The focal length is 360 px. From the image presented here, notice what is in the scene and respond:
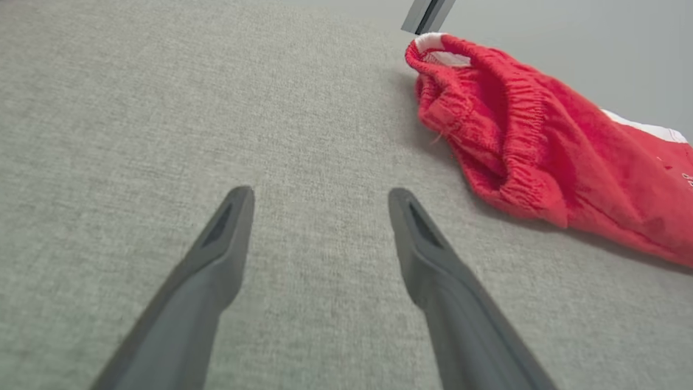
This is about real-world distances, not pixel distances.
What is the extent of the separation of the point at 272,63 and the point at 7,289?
0.550 feet

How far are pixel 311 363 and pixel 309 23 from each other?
0.247m

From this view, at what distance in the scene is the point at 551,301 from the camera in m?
0.166

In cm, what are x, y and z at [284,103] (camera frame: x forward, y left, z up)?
(19.1, 3.3, 4.9)

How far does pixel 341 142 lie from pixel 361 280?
0.076 metres

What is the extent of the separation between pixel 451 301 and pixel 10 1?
26.1cm

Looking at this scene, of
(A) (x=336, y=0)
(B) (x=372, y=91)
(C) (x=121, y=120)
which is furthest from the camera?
(A) (x=336, y=0)

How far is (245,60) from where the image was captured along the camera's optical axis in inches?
8.17

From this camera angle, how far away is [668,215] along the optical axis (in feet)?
0.602

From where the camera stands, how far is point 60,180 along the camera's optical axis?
0.124 m

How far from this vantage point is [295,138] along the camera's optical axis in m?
0.176

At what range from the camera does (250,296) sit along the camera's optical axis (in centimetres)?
12.3

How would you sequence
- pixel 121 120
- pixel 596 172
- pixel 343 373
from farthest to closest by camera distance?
pixel 596 172 → pixel 121 120 → pixel 343 373

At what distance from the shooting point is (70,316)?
0.102 metres

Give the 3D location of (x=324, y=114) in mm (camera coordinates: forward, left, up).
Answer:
(197, 12, 44)

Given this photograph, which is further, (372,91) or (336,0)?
(336,0)

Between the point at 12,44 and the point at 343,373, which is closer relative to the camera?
the point at 343,373

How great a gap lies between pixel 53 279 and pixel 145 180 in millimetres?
45

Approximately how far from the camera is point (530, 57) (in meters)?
0.691

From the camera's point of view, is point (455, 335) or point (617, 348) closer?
point (455, 335)

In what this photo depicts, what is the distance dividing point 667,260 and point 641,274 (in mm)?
36

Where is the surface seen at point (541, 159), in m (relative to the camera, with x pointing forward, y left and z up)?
(0.183, -0.097, 0.018)

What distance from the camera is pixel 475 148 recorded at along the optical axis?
7.43 inches
